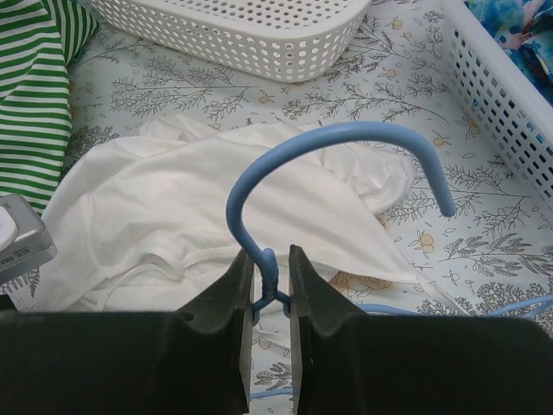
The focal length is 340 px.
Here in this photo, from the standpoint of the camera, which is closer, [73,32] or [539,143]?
[539,143]

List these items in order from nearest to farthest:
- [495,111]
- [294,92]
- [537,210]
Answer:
[495,111]
[537,210]
[294,92]

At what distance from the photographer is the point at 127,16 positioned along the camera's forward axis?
1.163 ft

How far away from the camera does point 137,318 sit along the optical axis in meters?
0.03

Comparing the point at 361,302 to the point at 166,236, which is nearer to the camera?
the point at 361,302

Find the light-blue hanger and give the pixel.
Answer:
(333,136)

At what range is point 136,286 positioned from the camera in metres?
0.30

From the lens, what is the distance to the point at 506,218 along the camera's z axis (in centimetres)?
28.7

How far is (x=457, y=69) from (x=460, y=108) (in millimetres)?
48

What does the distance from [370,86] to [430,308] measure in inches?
8.71

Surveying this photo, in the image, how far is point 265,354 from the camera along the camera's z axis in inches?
10.67

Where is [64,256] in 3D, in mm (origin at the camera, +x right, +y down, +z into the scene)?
(-200, 42, 317)

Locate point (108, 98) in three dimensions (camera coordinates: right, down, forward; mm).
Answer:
(-189, -127, 377)

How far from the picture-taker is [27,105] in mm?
306

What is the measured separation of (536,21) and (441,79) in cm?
8.3

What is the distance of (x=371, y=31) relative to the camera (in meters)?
0.37

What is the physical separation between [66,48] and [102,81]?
0.05 m

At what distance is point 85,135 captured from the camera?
36.2 cm
